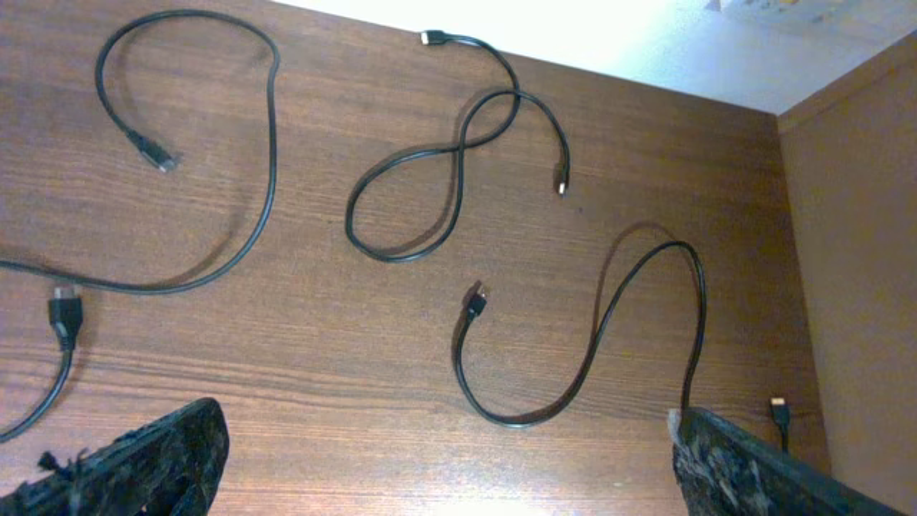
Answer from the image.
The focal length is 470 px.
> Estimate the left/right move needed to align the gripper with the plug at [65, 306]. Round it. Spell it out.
left: thirty-two centimetres
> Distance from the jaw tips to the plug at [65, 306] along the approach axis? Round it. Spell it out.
twenty-five centimetres
